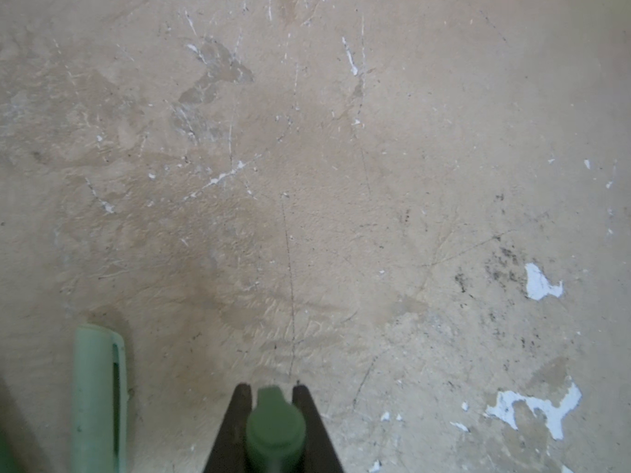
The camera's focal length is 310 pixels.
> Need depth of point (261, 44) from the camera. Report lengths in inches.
6.8
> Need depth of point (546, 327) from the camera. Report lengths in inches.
8.1
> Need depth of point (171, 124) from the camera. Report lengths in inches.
5.6
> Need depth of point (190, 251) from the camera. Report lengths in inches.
5.3
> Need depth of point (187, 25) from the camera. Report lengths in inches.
6.2
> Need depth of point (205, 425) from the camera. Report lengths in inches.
4.8
